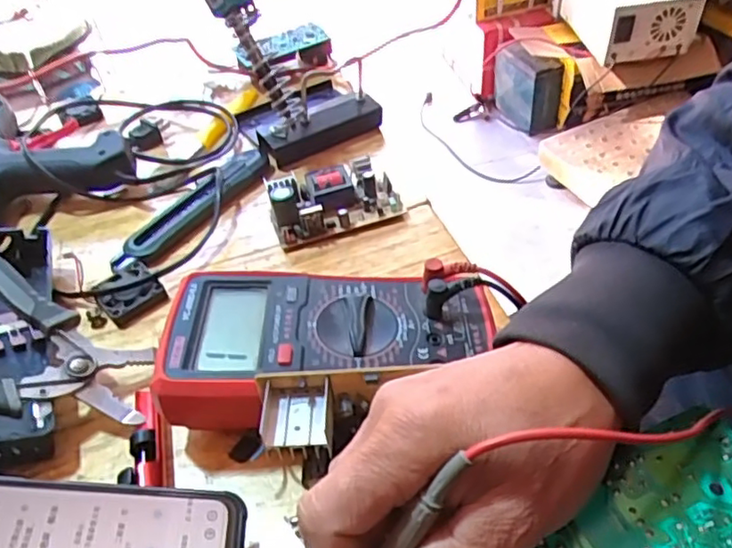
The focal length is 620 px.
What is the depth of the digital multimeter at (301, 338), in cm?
35.4
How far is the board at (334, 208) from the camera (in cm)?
48.0
